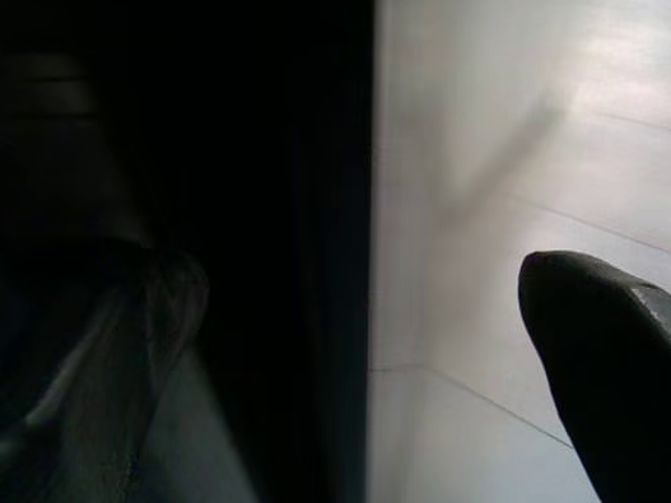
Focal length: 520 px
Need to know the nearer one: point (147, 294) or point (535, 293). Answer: point (147, 294)
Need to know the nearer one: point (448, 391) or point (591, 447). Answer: point (591, 447)
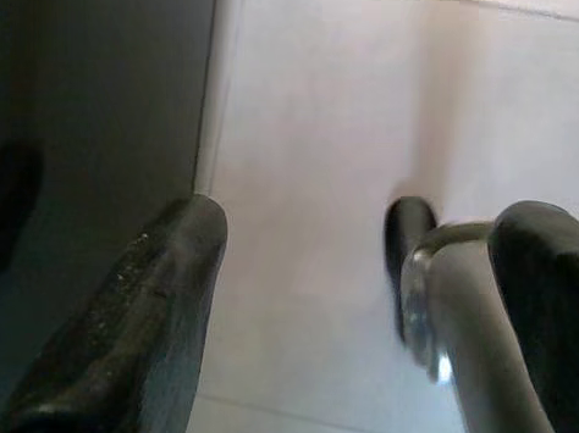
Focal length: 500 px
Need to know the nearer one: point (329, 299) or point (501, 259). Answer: point (501, 259)
